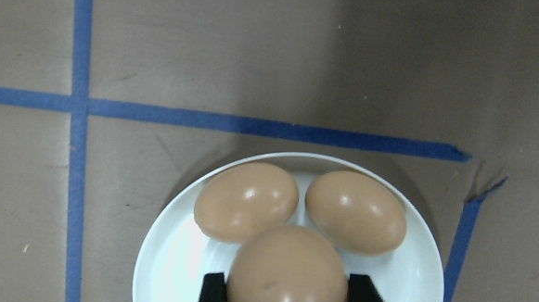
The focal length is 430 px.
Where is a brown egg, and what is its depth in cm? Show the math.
Pixel: (288, 291)
Endpoints: (227, 293), (347, 293)
Apparent size = 347 - 227 = 120 px
Physical size ~ 3.7 cm
Depth = focal length * physical size / apparent size = 430 * 3.7 / 120 = 13.3 cm
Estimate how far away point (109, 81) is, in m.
0.241
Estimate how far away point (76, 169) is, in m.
0.254
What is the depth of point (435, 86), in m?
0.238
